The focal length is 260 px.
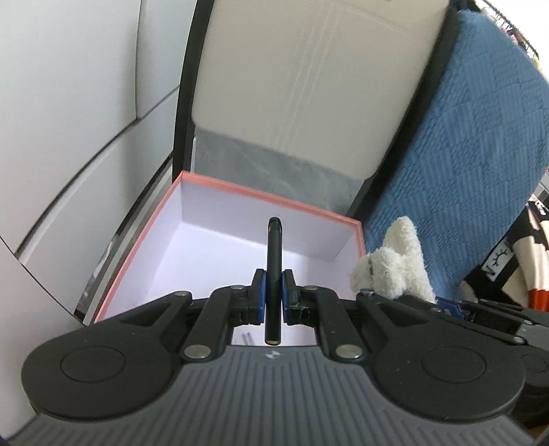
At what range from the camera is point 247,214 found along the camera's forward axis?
43.6cm

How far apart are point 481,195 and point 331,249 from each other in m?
0.32

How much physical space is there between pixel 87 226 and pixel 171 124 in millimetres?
389

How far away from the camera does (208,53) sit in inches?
12.02

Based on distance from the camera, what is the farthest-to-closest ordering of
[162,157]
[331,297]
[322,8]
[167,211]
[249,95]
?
[162,157]
[167,211]
[249,95]
[322,8]
[331,297]

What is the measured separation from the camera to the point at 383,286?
16.7 centimetres

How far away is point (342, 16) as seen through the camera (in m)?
0.25

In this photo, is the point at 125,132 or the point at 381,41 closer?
the point at 381,41

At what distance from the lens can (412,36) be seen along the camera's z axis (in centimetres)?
23.9

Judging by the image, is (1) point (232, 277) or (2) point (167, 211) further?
(1) point (232, 277)

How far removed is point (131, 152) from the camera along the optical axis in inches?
19.14

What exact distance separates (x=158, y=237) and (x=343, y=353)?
1.200ft

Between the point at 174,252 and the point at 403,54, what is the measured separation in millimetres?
473

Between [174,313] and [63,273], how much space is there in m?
0.42

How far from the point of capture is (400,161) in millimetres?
352

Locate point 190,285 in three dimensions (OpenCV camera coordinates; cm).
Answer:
(-13.6, 11.1, 39.5)

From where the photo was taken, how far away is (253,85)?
33.1 centimetres

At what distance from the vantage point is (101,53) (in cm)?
26.4

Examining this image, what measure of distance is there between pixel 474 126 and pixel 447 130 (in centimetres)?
5.8

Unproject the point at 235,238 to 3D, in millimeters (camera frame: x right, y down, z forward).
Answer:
(-73, 41, 481)

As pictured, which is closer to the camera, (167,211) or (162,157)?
(167,211)

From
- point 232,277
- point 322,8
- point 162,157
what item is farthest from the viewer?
point 162,157

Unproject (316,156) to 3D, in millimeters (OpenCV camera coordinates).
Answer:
(65, -92, 383)
